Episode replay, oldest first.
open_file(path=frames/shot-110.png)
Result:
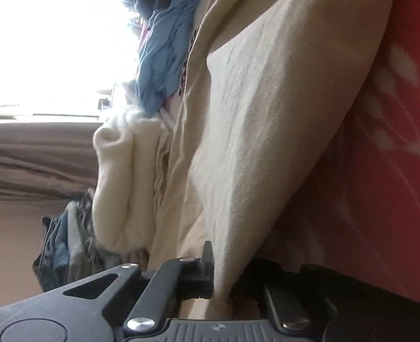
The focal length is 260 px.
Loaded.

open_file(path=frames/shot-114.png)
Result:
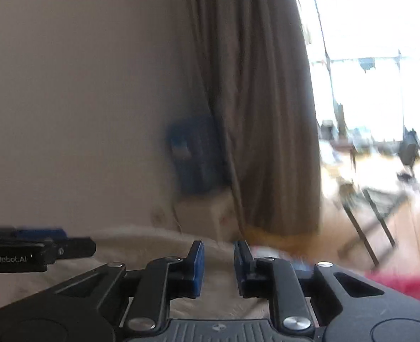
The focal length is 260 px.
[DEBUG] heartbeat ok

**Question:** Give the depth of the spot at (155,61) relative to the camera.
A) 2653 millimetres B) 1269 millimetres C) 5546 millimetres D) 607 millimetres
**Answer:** B

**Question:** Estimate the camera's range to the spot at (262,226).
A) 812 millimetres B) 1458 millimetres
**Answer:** B

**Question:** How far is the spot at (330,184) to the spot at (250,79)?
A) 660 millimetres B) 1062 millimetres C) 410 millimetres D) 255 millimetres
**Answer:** B

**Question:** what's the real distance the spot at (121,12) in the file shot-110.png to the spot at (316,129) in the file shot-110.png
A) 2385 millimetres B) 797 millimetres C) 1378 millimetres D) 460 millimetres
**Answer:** A

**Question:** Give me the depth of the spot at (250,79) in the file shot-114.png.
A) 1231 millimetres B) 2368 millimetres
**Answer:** A

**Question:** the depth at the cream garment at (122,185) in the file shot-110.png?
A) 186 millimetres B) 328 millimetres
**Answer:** B

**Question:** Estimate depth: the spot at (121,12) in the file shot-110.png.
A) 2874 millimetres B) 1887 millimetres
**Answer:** B

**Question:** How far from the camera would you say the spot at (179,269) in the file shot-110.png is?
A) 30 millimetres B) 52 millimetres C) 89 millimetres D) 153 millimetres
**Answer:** C

